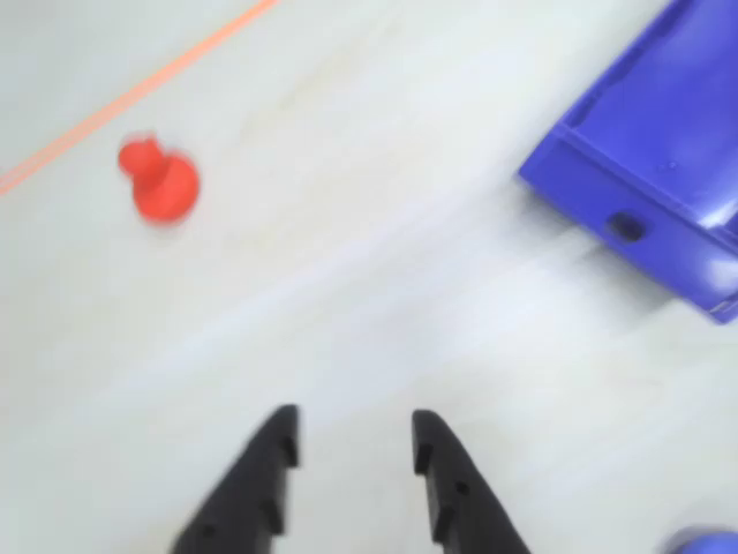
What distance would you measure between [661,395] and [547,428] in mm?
59

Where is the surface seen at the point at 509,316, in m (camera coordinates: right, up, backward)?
(0.102, -0.008, -0.237)

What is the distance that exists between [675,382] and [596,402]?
1.56 inches

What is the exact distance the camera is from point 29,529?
0.276 m

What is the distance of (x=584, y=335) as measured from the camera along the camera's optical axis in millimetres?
225

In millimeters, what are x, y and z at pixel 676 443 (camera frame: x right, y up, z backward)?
(170, -70, -199)

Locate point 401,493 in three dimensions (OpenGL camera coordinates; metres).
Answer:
(0.036, -0.106, -0.224)

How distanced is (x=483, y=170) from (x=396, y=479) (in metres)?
0.201

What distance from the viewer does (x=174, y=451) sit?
0.868 ft

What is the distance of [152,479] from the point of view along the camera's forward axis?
0.263 metres

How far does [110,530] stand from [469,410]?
0.241 metres

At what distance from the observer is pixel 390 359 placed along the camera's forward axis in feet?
0.812

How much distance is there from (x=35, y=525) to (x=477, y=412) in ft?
1.009

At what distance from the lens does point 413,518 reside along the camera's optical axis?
219 mm

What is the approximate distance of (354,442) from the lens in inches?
9.39

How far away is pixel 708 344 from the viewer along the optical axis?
0.208 meters

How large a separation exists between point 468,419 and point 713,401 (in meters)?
0.120

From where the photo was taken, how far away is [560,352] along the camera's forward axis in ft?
0.738
